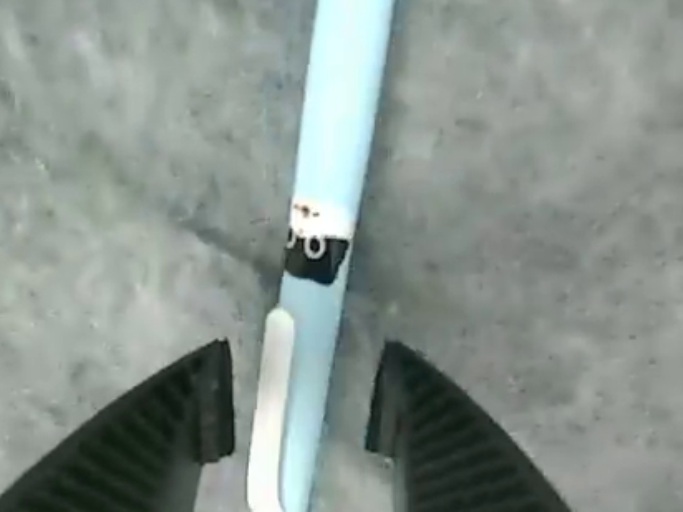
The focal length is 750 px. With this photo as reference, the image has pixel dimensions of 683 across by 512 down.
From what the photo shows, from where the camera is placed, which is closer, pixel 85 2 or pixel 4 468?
pixel 85 2

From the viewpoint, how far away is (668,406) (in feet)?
0.473

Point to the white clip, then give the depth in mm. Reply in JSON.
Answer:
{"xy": [276, 425], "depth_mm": 131}

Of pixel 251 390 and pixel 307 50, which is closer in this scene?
pixel 307 50

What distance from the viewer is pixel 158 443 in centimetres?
10.3

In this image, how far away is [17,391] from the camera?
13.5 cm

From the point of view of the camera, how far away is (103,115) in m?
0.117

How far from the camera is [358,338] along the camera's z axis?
135 millimetres

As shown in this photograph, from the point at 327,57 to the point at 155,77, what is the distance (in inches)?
1.09

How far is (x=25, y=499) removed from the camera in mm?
89

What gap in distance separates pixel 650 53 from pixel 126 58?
81 millimetres

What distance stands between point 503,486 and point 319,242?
4.5 cm

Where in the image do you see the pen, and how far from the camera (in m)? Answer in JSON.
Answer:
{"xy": [340, 101], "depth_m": 0.111}

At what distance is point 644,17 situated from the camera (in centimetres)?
11.7

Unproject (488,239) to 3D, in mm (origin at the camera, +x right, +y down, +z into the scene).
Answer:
(25, -3, 129)

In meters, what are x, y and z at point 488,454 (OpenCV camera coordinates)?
(0.020, 0.027, 0.104)

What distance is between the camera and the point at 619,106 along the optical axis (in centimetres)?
12.2
